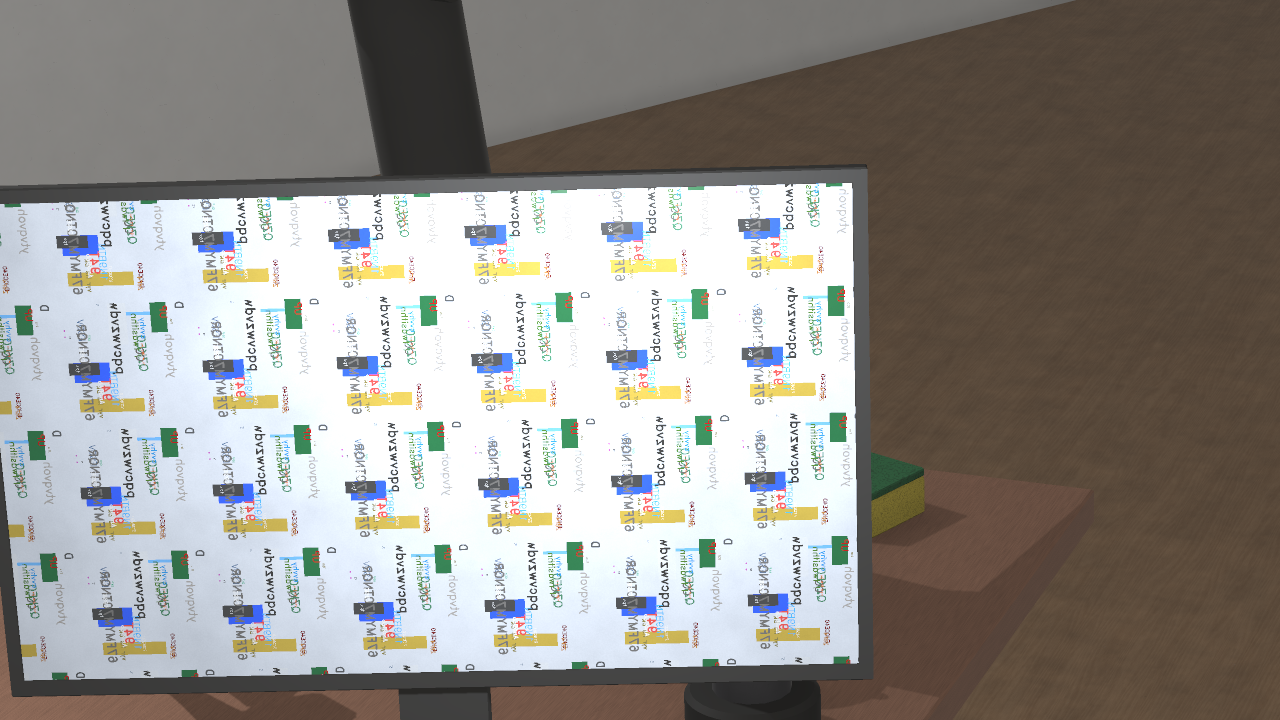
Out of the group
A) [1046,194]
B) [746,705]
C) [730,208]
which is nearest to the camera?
[730,208]

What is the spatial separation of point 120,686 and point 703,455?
392 mm

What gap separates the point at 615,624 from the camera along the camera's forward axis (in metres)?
2.203

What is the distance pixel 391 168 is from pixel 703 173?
24.11 inches

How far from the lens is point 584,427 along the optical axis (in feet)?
7.078

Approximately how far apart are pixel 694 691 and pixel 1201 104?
4.063 meters

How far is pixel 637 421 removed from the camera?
7.071ft

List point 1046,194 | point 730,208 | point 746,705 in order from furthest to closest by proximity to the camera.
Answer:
point 1046,194 > point 746,705 > point 730,208

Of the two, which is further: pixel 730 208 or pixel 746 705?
pixel 746 705

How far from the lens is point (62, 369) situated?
7.060ft

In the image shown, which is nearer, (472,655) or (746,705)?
(472,655)

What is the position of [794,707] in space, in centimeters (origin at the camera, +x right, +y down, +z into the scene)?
(10.4, 23.4, 242.4)

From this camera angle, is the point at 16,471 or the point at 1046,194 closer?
the point at 16,471

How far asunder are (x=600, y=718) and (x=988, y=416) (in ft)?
8.401

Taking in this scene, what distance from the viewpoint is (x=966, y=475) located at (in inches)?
113.37

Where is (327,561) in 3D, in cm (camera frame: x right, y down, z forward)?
(-19.0, 12.2, 219.2)

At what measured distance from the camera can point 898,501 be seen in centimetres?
278.2

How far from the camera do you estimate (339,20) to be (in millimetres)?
5995

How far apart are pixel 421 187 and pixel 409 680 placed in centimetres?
31.9

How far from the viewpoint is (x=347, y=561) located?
2.192 meters

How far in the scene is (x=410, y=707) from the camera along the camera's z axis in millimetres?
2237

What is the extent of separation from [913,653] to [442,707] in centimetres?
46.5

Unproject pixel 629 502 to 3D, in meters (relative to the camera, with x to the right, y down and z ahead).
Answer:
(-0.006, 0.086, 2.174)
